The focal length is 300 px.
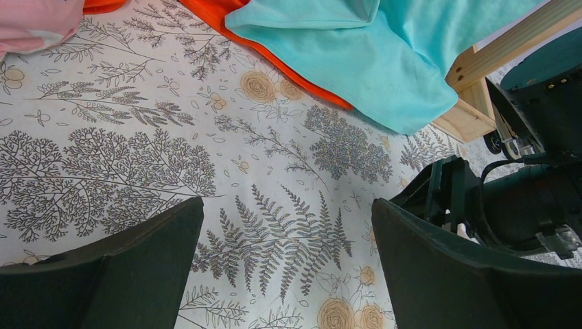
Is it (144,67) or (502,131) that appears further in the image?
(502,131)

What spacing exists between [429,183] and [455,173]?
34 mm

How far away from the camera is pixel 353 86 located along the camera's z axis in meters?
0.341

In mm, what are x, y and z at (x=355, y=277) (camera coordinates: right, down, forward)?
(60, 105, 280)

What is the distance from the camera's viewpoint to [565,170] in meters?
0.177

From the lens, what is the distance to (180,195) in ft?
0.752

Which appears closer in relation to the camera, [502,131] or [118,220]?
[118,220]

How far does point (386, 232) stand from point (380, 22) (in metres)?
0.308

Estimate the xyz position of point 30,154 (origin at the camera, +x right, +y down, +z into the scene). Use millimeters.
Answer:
(-172, -9, 191)

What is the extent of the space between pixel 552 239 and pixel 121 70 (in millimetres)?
334

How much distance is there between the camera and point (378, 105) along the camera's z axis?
36.1 centimetres

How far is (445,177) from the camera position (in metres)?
0.244

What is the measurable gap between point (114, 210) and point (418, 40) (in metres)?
0.431

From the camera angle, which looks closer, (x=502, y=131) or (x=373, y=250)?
(x=373, y=250)

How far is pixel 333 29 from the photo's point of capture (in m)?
0.324

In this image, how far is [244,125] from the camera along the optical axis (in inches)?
11.11

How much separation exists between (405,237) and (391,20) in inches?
14.42

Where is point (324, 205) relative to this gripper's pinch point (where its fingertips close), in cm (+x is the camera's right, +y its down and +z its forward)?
(3.4, 1.9, 14.5)

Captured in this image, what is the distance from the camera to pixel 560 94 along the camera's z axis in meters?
0.145

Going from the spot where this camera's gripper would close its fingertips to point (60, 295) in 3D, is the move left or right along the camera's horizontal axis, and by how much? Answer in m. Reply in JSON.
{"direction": "left", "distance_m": 0.044}

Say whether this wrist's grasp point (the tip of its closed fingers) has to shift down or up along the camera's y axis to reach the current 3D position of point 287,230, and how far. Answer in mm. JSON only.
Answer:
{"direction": "down", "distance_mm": 37}

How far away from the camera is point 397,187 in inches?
14.15

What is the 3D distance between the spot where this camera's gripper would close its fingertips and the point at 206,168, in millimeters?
122

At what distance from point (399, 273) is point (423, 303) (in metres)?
0.021

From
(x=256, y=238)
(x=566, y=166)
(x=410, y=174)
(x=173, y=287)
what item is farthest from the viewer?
(x=410, y=174)

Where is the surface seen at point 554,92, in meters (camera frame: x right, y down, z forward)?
(0.131, -0.038, 0.146)

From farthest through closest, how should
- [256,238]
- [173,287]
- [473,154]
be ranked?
1. [473,154]
2. [256,238]
3. [173,287]
